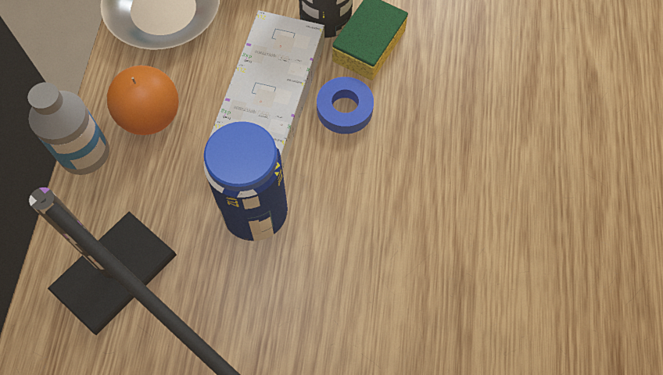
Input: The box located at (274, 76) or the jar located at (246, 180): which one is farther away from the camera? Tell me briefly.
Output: My answer is the box.
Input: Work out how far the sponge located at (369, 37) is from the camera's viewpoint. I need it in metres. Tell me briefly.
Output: Maybe 0.817m.
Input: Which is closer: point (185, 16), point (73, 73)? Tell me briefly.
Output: Point (185, 16) is closer.
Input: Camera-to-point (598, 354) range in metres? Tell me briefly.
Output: It's 0.706m away.
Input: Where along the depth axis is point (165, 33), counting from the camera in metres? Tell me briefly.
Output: Maybe 0.857m.
